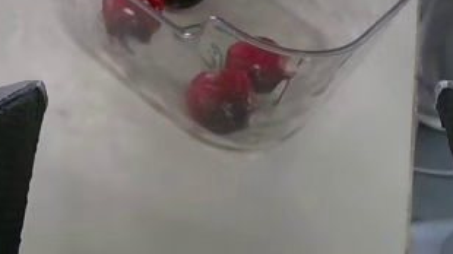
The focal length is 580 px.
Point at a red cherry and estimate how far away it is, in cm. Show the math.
Location: (219, 97)
Opposite edges: (186, 102), (253, 102)
Size in pixels = 253 − 186 = 67 px
Actual size ≈ 3.1 cm
Depth = focal length × actual size / size in pixels = 580 × 3.1 / 67 = 26.8 cm
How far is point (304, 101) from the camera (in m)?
0.29
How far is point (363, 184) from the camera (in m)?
0.27
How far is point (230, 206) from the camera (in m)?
0.24
